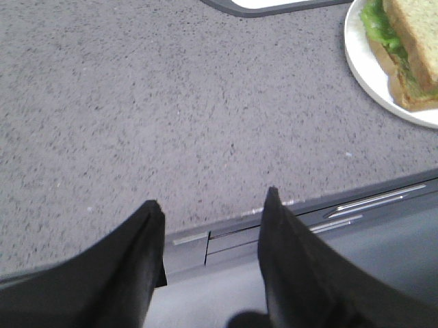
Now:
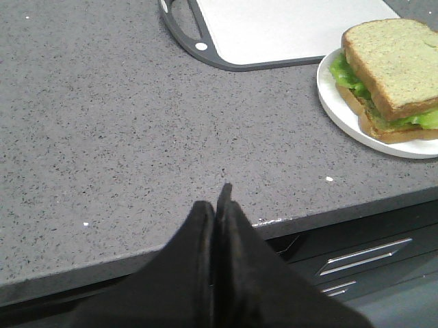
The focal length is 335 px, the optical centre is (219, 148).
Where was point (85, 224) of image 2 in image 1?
[89, 209]
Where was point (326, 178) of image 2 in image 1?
[345, 154]
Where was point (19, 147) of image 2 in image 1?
[11, 122]
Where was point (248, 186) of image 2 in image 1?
[259, 164]
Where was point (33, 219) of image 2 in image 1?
[36, 204]
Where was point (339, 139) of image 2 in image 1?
[364, 105]
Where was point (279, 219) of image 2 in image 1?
[291, 201]
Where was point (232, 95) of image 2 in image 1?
[243, 50]
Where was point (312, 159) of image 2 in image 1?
[331, 131]
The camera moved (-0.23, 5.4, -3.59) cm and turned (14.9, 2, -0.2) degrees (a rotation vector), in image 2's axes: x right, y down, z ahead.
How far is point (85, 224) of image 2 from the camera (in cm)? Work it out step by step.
Match in image 1: (89, 209)
Lens distortion: small
With the camera's turn undone = (89, 209) rotated by (-14.9, -2, 0.2) degrees = (63, 307)
Shift in y = 307 - 224 = 83 px
Pixels from centre = 307 - 148 = 159 px
Depth = (focal length · move down - pixels from centre · move ahead) / shift = (335 · 5.4 - 159 · (-3.59)) / 83 = (1809 - (-570.81)) / 83 = 2379.81 / 83 = 28.7 cm
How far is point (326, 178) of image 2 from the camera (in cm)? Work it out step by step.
Match in image 1: (345, 154)
Lens distortion: small
With the camera's turn undone = (345, 154) rotated by (-14.9, -2, 0.2) degrees = (336, 243)
Shift in y = 243 - 178 = 65 px
Pixels from centre = 243 - 148 = 95 px
Depth = (focal length · move down - pixels from centre · move ahead) / shift = (335 · 5.4 - 95 · (-3.59)) / 65 = (1809 - (-341.05)) / 65 = 2150.05 / 65 = 33.1 cm
